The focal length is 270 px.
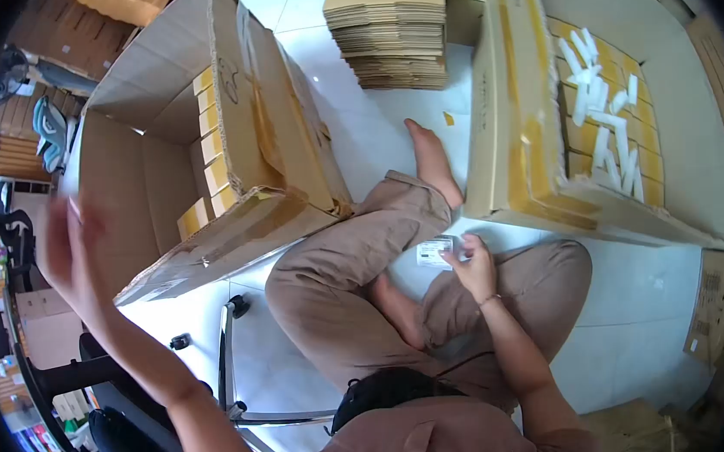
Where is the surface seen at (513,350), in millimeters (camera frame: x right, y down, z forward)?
(248, 204, 349)

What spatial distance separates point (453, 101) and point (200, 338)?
3.437 feet

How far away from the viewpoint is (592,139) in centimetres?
31.9

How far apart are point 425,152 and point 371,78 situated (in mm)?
223

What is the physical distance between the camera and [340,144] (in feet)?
2.01

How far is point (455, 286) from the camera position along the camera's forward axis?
0.54 m

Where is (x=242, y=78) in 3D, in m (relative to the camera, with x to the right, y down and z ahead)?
(-0.147, -0.182, 0.265)

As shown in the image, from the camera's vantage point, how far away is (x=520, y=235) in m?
0.54

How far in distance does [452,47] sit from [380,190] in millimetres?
464

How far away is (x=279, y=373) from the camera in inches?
25.94

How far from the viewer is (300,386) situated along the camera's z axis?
0.64 metres

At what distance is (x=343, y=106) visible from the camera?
0.62 metres

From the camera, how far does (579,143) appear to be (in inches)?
12.75

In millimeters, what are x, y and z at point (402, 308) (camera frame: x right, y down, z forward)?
(85, 173, 539)

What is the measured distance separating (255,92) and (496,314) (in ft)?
1.65

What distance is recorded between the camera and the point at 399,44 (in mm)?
410
